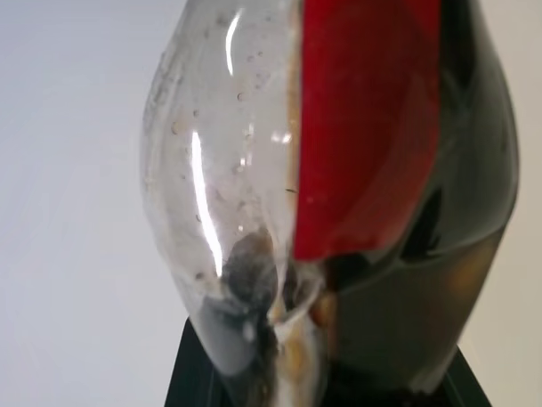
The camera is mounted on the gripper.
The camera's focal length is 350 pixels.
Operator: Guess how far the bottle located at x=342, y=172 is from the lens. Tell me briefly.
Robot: Estimated at 5.1 in.
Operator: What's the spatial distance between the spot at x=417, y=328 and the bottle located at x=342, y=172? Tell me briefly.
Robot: Roughly 2.5 in.
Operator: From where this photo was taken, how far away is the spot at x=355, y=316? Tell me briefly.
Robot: 3.1 in.
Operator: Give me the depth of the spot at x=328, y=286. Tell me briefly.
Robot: 3.0 in from the camera.
